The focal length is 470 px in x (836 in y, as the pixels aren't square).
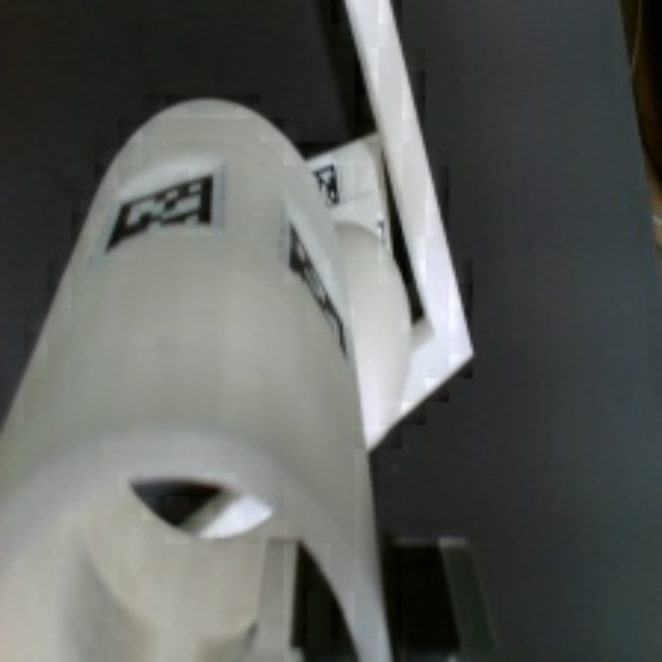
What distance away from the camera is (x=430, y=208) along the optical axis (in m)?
0.300

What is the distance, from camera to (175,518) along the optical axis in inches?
13.68

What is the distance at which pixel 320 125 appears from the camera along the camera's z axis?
317 millimetres

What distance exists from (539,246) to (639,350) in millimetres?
94

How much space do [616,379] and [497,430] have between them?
0.092 m

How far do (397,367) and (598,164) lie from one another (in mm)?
221

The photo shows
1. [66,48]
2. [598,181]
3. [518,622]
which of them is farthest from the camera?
[518,622]

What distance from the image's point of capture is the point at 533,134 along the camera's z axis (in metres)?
0.328

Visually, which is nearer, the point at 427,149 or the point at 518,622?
the point at 427,149

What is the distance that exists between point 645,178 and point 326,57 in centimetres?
23.5

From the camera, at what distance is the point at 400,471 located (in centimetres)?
35.5

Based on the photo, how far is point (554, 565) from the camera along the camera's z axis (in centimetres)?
37.4

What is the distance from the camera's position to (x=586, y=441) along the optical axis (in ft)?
1.187

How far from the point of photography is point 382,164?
1.017ft

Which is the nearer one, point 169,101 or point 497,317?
point 169,101

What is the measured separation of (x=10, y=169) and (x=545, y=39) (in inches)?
14.20

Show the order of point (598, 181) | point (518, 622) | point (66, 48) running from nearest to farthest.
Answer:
1. point (66, 48)
2. point (598, 181)
3. point (518, 622)

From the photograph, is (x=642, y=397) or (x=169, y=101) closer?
(x=169, y=101)

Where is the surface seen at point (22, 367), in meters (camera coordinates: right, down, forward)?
(-0.217, 0.017, 0.324)

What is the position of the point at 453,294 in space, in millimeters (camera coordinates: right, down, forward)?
(78, -12, 309)

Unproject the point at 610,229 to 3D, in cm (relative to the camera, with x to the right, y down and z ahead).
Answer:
(20.0, -4.0, 34.1)

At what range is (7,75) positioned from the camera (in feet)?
0.981

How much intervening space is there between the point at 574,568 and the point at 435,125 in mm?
230
